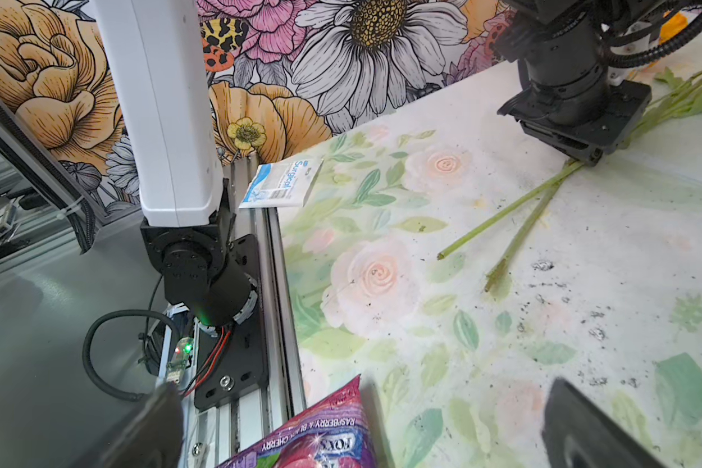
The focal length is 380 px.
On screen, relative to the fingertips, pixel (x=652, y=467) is lower.
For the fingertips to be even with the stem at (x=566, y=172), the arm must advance 32.2 centimetres.
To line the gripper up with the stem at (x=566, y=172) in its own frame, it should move 23.4 centimetres to the right and 9.1 centimetres down.
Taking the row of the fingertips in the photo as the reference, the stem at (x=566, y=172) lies above it.
